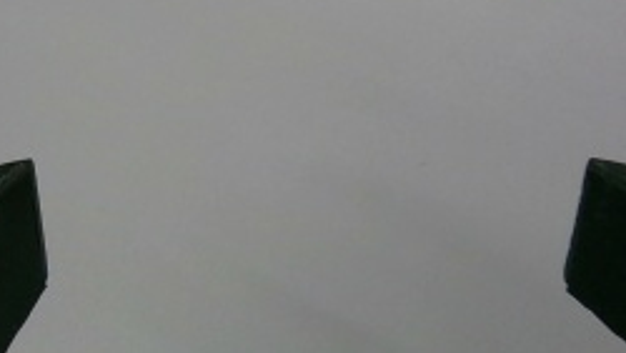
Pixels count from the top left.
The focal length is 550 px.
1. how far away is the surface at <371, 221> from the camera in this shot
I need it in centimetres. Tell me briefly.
Looks like 24.5 cm.
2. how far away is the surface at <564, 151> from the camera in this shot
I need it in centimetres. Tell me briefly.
Looks like 27.4 cm.
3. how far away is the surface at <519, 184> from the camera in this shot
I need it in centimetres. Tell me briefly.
Looks like 26.0 cm.
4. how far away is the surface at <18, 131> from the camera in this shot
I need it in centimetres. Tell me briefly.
Looks like 28.1 cm.
